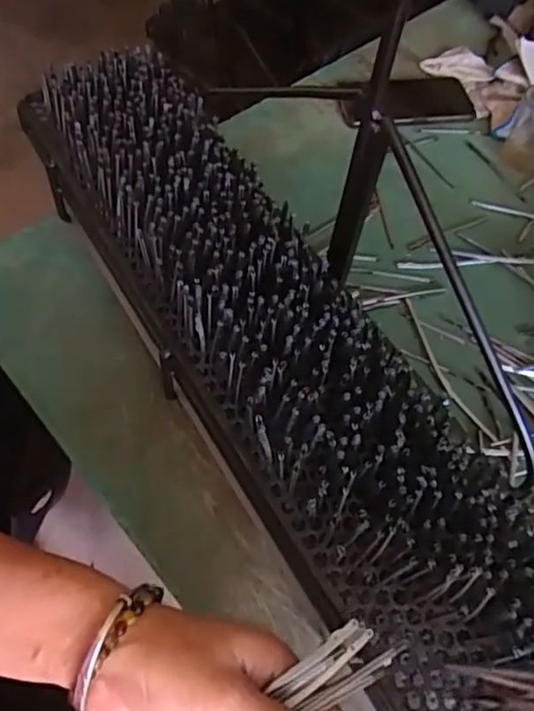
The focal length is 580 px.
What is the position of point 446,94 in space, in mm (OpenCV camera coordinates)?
(224, -328, 690)

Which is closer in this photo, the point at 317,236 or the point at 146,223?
the point at 146,223

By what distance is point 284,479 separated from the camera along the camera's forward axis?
0.37 m

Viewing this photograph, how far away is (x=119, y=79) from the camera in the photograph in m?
0.49

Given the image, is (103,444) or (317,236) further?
(317,236)

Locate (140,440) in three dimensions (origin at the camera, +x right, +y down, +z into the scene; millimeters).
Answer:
(-101, 66, 474)

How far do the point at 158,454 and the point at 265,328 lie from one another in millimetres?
156

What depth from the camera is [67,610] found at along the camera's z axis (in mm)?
291

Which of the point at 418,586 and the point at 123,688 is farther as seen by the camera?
the point at 418,586

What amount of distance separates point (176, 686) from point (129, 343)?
291 millimetres

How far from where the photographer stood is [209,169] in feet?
1.46

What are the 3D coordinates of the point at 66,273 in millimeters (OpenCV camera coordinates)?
(-187, -79, 536)

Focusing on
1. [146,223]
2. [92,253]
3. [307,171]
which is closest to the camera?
[146,223]

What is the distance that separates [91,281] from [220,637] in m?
0.34

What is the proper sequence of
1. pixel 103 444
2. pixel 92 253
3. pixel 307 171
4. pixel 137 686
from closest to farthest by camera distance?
pixel 137 686 < pixel 103 444 < pixel 92 253 < pixel 307 171

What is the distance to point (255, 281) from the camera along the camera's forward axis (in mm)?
397

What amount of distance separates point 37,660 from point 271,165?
1.640 ft

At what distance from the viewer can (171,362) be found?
431 millimetres

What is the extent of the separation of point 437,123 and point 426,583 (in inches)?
21.16

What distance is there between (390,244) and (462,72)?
0.31 meters

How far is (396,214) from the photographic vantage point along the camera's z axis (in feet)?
2.02

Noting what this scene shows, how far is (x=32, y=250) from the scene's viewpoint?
542 millimetres

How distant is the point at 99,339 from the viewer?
509 mm
